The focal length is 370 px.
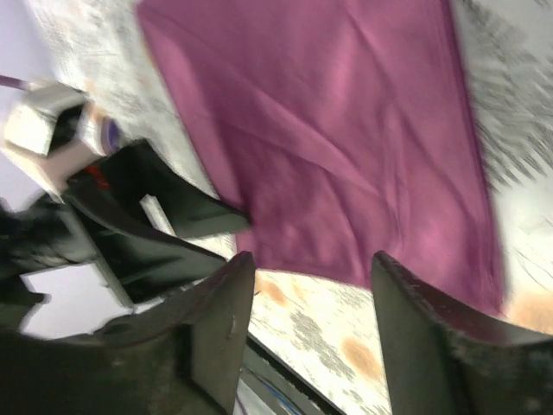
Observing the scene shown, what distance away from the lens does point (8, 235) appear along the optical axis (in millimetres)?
303

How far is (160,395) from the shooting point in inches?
2.56

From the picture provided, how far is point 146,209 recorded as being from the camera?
13.24 inches

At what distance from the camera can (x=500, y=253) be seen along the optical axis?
0.17 metres

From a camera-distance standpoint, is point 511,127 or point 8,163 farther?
point 8,163

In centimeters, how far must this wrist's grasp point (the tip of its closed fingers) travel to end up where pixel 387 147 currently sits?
7.8

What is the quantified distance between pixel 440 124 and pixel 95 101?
0.52 metres

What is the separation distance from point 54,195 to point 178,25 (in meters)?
0.15

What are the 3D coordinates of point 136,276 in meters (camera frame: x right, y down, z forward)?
(-0.103, 0.051, 0.287)

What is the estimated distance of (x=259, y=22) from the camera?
0.732ft

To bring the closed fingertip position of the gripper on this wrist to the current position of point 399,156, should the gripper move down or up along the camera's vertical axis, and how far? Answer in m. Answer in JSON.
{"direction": "up", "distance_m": 0.046}

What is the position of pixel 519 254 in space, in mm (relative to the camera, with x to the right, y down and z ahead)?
(113, 22, 162)

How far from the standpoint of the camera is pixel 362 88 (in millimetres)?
185

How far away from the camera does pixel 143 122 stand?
442mm

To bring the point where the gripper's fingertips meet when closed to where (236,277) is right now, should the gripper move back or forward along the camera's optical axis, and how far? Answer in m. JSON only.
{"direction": "back", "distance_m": 0.028}

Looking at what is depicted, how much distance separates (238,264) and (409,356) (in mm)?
62

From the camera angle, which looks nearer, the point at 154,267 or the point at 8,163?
the point at 154,267

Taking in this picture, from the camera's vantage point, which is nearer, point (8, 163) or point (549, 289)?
point (549, 289)

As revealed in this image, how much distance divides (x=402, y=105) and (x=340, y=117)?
41mm

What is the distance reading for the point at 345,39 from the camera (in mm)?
180

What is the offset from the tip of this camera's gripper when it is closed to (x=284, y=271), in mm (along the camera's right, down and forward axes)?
(-7, 37, 185)

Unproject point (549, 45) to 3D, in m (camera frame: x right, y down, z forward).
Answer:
(0.096, -0.057, 0.121)

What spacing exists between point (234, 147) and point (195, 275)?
4.10 inches

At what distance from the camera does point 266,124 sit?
0.26 meters

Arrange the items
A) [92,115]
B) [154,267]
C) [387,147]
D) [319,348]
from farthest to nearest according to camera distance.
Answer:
[92,115] > [319,348] > [154,267] > [387,147]

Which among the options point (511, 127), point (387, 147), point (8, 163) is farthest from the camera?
point (8, 163)

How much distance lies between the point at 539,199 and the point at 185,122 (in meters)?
0.27
